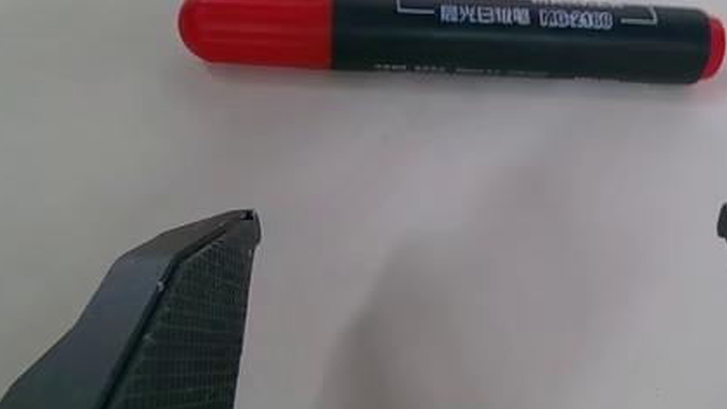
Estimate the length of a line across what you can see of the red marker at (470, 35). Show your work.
Actual size ≈ 11.9 cm
Endpoints: (179, 24), (726, 45)
Size in pixels = √((726 − 179)² + (45 − 24)²) = 547 px
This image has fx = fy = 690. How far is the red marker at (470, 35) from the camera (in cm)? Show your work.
Depth = focal length × actual size / size in pixels = 690 × 11.9 / 547 = 15.0 cm
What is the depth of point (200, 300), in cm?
7.9
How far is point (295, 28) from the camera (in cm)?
13.9
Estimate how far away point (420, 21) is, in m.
0.14
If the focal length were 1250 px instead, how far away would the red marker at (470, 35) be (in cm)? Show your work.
Depth = focal length × actual size / size in pixels = 1250 × 11.9 / 547 = 27.2 cm
